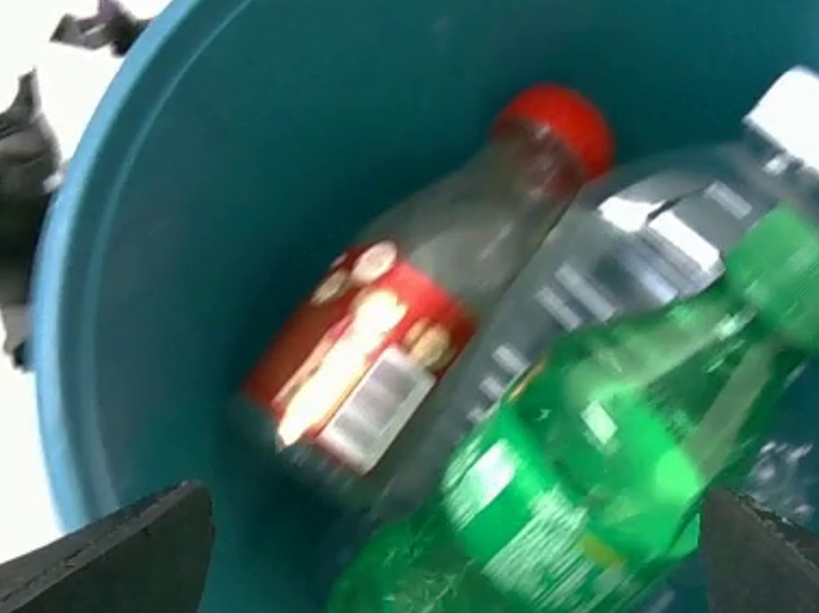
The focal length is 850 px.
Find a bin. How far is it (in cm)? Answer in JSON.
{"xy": [339, 59], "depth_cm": 22.8}
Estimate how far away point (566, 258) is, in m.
0.232
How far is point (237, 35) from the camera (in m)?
0.203
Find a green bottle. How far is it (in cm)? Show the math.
Pixel: (564, 507)
Edge pixels: (511, 389), (686, 553)
Size in the image = √((686 - 511)² + (553 - 389)²) = 240 px
Real size ≈ 5.8 cm
Distance = focal length × real size / size in the image = 850 × 5.8 / 240 = 20.5 cm
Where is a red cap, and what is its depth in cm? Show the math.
Pixel: (560, 109)
Edge pixels: (516, 98), (615, 152)
Size in the image = √((615 - 516)² + (152 - 98)²) = 113 px
Real size ≈ 3.5 cm
Distance = focal length × real size / size in the image = 850 × 3.5 / 113 = 26.3 cm
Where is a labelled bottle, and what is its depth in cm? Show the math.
Pixel: (395, 308)
Edge pixels: (291, 466), (558, 87)
Size in the image = √((558 - 291)² + (466 - 87)²) = 464 px
Real size ≈ 13.8 cm
Distance = focal length × real size / size in the image = 850 × 13.8 / 464 = 25.3 cm
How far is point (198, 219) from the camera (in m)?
0.220
